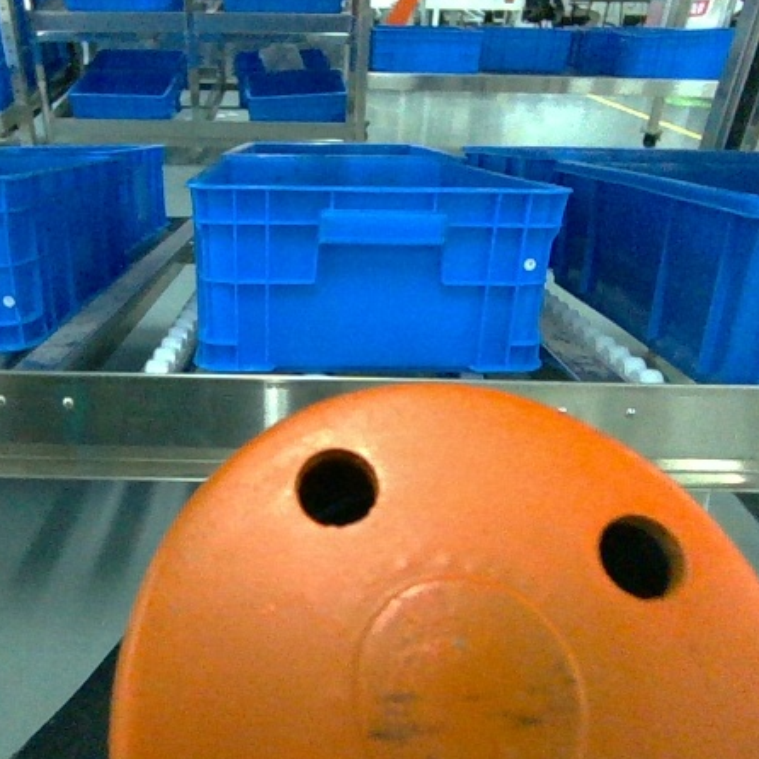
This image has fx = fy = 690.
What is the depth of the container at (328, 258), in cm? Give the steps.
Actual span ≈ 29.4 cm
Endpoints: (198, 258), (547, 258)
Apparent span = 547 - 198 = 349 px
Distance = focal length × actual span / apparent span = 690 × 29.4 / 349 = 58.1 cm
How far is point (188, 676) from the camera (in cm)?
6.9
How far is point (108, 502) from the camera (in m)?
1.045
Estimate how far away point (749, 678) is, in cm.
6.6
